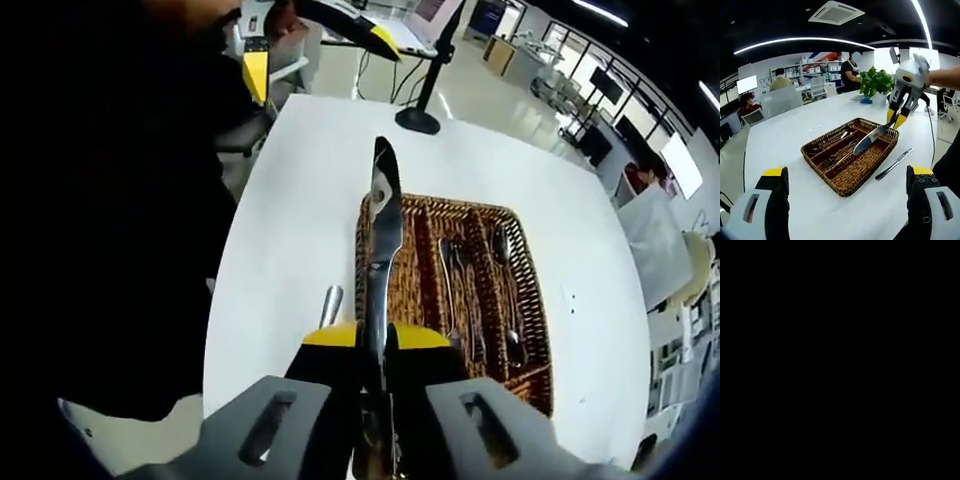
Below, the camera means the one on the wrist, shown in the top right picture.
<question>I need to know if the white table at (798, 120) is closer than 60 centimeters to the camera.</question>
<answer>nope</answer>
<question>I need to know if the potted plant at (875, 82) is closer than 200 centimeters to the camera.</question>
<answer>yep</answer>
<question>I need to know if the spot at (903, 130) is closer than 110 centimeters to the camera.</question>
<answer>yep</answer>
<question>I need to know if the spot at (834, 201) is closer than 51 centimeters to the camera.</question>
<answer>yep</answer>
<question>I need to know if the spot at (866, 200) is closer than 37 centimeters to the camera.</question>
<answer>yep</answer>
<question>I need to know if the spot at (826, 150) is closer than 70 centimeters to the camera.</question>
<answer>yep</answer>
